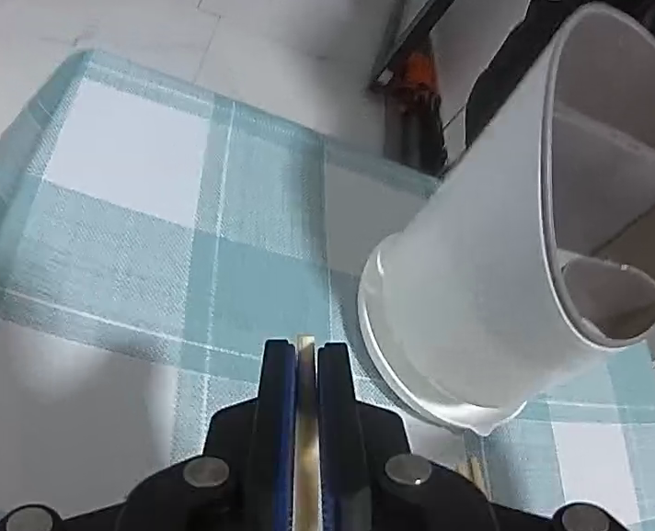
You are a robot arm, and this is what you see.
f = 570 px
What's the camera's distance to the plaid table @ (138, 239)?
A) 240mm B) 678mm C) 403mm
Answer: A
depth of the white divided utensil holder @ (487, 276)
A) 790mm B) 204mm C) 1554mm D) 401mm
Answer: B
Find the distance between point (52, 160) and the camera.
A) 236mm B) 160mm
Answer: A
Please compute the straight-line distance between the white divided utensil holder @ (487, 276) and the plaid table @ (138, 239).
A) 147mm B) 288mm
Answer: A
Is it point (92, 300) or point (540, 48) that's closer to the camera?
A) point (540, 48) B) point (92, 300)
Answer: B
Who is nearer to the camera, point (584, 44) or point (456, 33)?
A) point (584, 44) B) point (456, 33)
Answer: A
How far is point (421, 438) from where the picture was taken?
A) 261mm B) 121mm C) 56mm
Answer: A
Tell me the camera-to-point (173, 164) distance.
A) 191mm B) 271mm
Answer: B
